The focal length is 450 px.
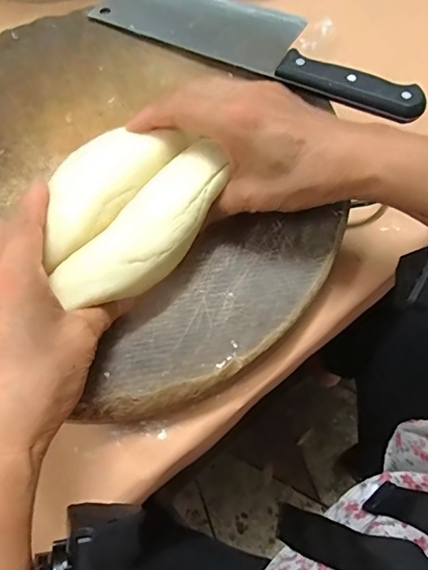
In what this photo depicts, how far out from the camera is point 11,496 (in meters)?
0.18

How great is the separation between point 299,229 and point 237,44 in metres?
0.18

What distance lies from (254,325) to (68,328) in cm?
11.5

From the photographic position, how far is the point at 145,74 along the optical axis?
1.191 ft

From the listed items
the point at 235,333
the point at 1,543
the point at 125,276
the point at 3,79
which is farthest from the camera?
the point at 3,79

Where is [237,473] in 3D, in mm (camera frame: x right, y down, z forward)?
(49, 387, 933)

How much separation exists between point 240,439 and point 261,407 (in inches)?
3.11

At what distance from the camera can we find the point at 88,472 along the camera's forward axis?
28.6cm

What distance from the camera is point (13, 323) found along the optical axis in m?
0.20

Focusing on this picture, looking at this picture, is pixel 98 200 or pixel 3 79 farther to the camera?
pixel 3 79

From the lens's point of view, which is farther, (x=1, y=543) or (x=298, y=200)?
(x=298, y=200)

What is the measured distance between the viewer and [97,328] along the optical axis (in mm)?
241

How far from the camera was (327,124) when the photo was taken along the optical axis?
0.818 ft

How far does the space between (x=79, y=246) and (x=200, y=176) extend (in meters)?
0.08

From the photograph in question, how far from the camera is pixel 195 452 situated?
29.9cm

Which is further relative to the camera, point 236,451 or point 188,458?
point 236,451

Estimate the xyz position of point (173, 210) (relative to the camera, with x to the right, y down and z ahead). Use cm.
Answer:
(-2.4, -4.3, 25.6)

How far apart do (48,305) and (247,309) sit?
0.12 metres

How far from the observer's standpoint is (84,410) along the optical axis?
0.27 m

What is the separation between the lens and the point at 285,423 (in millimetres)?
982

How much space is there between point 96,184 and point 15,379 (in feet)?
0.40

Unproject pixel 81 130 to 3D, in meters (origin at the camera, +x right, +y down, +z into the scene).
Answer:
(-0.104, -0.121, 0.345)

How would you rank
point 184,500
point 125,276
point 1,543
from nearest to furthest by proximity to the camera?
1. point 1,543
2. point 125,276
3. point 184,500
